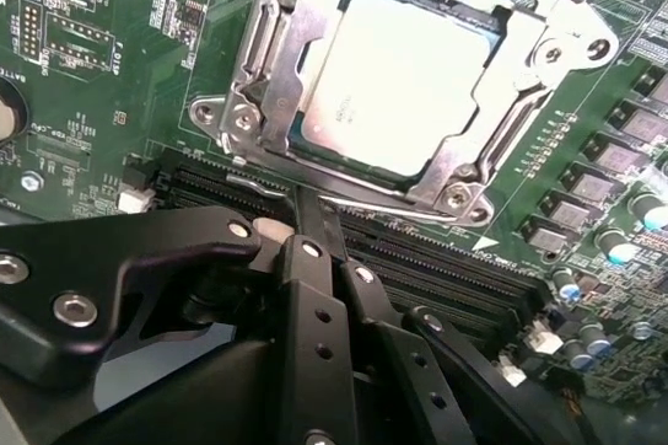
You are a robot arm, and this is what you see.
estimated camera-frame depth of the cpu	12.8 centimetres
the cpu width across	4.5 centimetres
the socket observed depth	13.7 centimetres
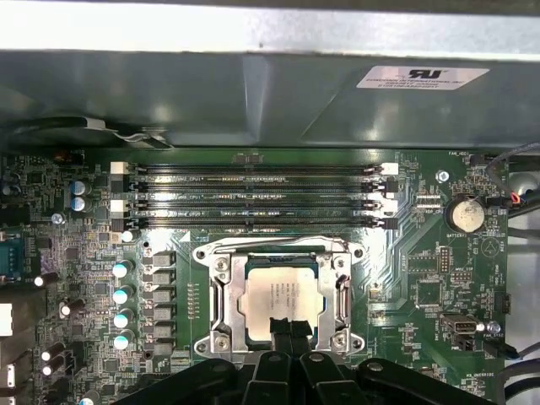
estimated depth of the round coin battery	20.1 centimetres
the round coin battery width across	2.4 centimetres
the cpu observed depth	19.4 centimetres
